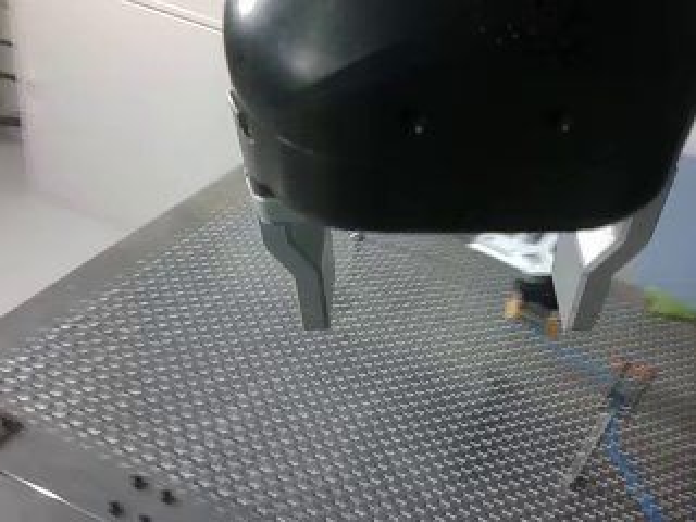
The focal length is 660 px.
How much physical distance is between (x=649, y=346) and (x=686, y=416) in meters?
0.133

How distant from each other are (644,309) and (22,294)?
153.2 centimetres

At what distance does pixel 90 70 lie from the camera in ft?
6.062

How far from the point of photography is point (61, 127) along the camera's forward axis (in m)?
1.983

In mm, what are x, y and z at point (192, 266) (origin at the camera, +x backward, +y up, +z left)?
(-880, -7, 202)

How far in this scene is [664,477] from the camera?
2.327 feet

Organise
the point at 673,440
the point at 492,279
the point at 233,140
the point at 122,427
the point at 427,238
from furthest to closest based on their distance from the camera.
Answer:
the point at 233,140, the point at 427,238, the point at 492,279, the point at 673,440, the point at 122,427

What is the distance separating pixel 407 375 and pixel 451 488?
15.8cm

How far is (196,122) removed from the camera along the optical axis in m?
1.790

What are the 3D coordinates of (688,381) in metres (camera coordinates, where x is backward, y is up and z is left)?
(-0.858, -0.163, -0.459)

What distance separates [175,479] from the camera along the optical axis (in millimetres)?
609

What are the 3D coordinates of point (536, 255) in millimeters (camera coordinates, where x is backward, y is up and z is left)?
(-659, 6, -191)

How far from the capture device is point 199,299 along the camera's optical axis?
0.826m

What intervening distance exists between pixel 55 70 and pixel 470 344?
1.551m

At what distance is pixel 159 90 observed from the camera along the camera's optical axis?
5.864 ft

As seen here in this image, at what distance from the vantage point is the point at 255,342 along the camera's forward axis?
2.553 feet

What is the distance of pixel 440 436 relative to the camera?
0.705 meters

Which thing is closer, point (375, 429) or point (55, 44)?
point (375, 429)

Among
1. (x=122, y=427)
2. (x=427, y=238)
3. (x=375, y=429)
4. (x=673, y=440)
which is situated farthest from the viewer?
(x=427, y=238)

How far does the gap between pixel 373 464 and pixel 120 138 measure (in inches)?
59.96

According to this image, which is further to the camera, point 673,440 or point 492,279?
point 492,279

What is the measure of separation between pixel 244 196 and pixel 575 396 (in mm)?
575

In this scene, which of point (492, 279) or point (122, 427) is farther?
point (492, 279)
